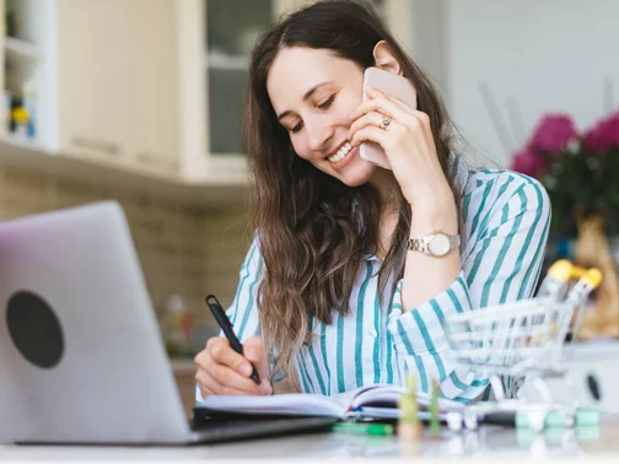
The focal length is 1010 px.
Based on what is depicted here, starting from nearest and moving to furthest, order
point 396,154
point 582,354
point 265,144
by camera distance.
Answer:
point 396,154, point 265,144, point 582,354

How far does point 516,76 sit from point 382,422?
2.69 metres

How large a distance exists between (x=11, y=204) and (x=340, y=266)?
1882mm

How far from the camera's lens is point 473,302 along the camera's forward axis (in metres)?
1.28

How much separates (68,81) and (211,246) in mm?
1272

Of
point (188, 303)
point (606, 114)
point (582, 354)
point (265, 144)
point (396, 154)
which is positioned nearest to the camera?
point (396, 154)

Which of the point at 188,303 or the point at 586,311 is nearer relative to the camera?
the point at 586,311

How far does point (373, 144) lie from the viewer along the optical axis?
4.49 feet

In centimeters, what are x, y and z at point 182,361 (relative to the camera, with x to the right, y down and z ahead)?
(-41, 42, 329)

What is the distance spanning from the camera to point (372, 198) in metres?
1.59

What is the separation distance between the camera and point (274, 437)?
33.6 inches

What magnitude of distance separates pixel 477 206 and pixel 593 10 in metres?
2.19

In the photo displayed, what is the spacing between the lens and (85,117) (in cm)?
293

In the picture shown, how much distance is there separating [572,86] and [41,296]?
2.86 m

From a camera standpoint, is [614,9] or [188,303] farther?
[188,303]

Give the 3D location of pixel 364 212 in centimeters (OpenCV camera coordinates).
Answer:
(9, -3, 158)

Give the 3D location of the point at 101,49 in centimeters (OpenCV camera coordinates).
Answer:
(-63, -55, 307)

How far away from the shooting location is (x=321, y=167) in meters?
1.54

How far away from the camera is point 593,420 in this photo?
88 centimetres

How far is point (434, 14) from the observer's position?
11.7 ft

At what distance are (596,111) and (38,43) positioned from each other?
5.85 ft

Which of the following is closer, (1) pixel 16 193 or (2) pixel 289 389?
(2) pixel 289 389

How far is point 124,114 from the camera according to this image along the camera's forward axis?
3.14m
